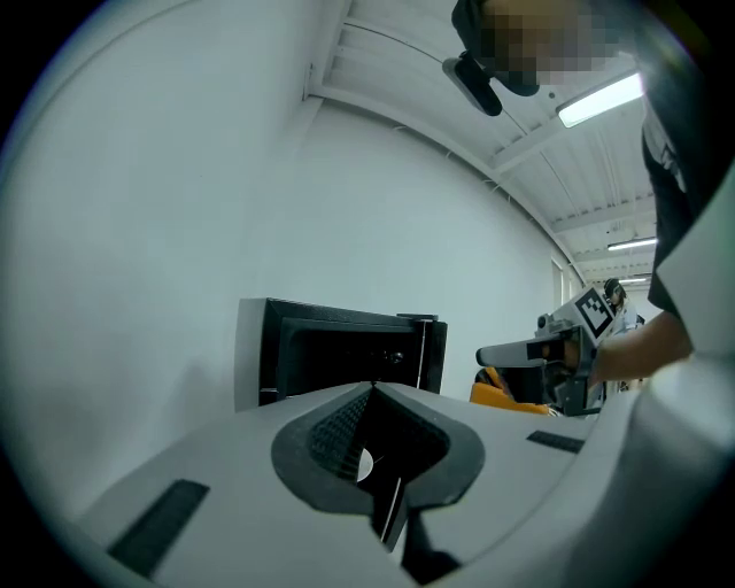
the spot at (477, 273) z-depth: 1.41 m
the spot at (401, 273) distance to camera: 1.15 m
3D distance between the spot at (391, 140) and the spot at (401, 273): 1.18 m
the spot at (391, 140) z-depth: 1.19 m
the spot at (457, 156) depth estimate: 1.45 m
